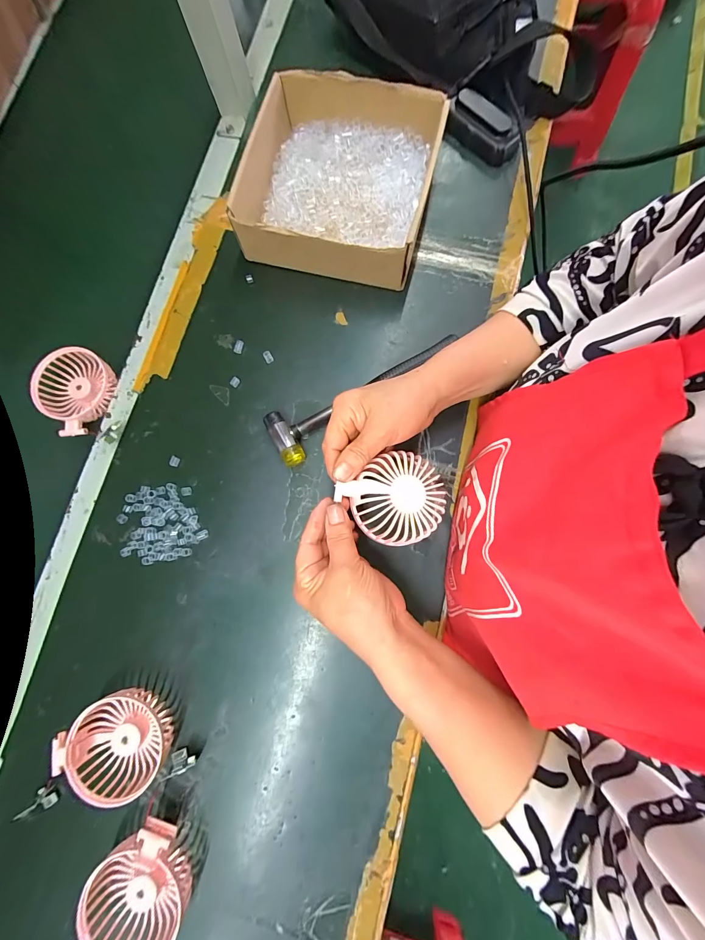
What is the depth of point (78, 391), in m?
0.401
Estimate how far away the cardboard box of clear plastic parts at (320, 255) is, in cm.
40.9
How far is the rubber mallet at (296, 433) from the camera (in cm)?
38.6
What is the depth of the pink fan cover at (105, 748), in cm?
33.0
